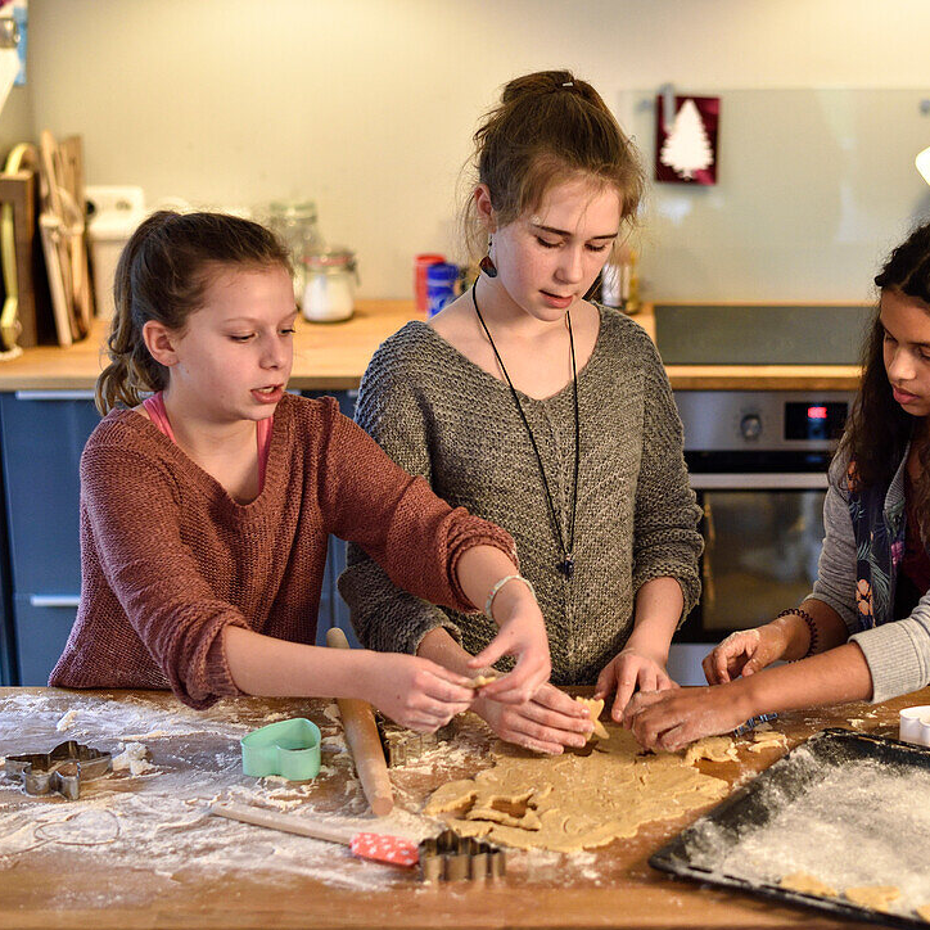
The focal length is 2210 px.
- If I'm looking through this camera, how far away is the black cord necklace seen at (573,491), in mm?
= 2295
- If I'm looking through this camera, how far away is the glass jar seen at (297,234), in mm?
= 3660
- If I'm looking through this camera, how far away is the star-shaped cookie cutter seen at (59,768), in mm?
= 1943
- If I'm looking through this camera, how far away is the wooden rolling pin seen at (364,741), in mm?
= 1995
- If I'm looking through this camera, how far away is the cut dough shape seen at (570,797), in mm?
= 1933
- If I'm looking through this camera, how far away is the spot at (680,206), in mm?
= 3717
